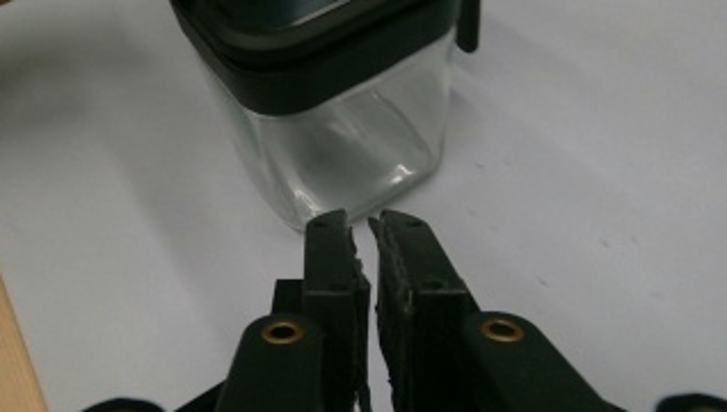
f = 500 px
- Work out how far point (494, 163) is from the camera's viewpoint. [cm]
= 20.2
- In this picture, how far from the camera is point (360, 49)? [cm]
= 12.6
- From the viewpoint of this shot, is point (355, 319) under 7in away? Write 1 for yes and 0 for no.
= 1
